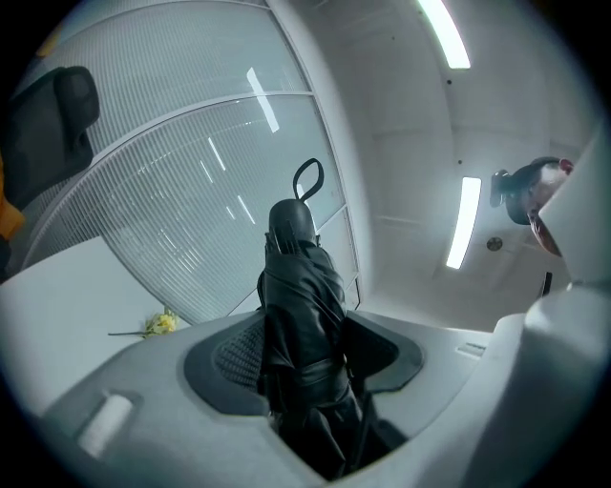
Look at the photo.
the umbrella at <298, 306> camera range	76 millimeters
the spot at <334, 152> camera depth	1217 millimeters
the umbrella at <298, 306> to the spot at <357, 293> straight line	2688 millimeters
range to the spot at <343, 232>	1594 millimeters
greater camera distance (the spot at <432, 280>, the spot at <251, 212>)	The spot at <432, 280>
depth to the spot at <248, 296>	896 millimeters
